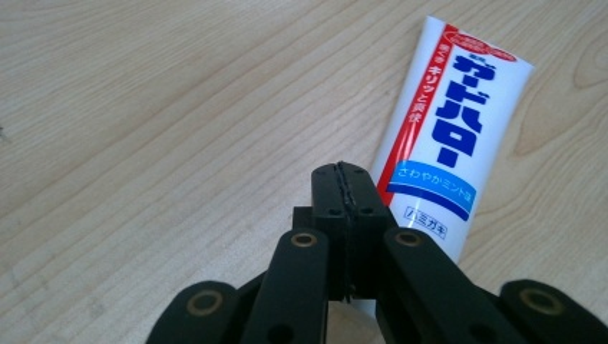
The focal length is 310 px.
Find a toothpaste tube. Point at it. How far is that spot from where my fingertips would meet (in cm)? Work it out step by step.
Where the fingertips would meet: at (330, 192), depth ≈ 11.4 cm
Toothpaste tube: at (468, 78), depth ≈ 14.4 cm
Ahead = object depth - fingertip depth = 14.4 - 11.4 = 3.0 cm
Right of the fingertips ≈ 6.7 cm
Down from the fingertips ≈ -5.1 cm
Straight-line distance = √(ahead² + right² + down²) = √(3.0² + 6.7² + (-5.1)²) = 8.9 cm
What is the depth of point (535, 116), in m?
0.16
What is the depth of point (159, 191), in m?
0.14
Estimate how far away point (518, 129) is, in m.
0.15
